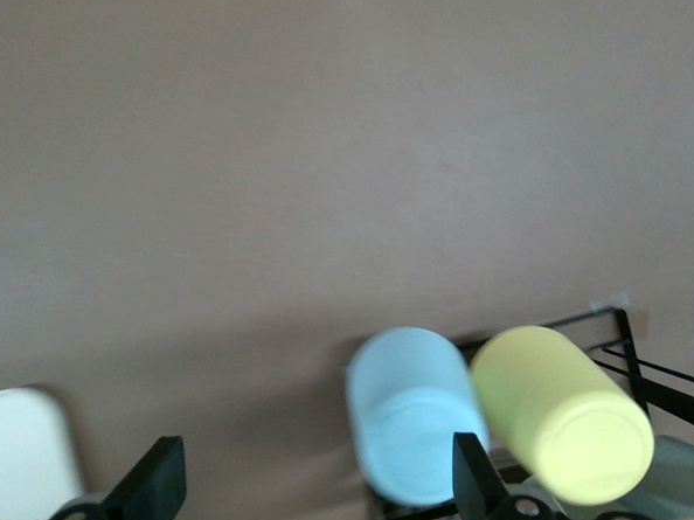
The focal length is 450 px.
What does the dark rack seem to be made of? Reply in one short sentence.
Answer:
It seems to be made of black metal wire or bars.
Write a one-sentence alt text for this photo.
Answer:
A light blue cup and a pale yellow cup rest upside down on a black rack against a plain wall, with dark gripper fingers in the foreground.
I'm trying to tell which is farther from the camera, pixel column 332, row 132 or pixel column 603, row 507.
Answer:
pixel column 332, row 132
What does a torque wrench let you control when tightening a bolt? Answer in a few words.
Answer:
How much turning force is applied
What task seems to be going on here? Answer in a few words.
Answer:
Handling cups on a rack
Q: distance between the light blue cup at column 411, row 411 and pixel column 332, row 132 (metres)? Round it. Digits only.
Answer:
0.23
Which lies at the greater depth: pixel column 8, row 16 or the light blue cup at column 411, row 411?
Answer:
pixel column 8, row 16
